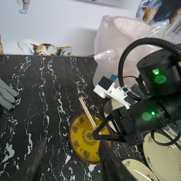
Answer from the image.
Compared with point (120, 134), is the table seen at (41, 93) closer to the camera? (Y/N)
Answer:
N
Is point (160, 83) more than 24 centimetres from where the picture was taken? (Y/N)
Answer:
N
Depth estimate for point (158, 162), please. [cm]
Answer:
37 centimetres
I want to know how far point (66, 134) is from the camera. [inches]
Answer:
13 inches
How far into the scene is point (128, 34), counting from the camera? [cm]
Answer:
29 centimetres
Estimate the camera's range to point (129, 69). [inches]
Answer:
12 inches
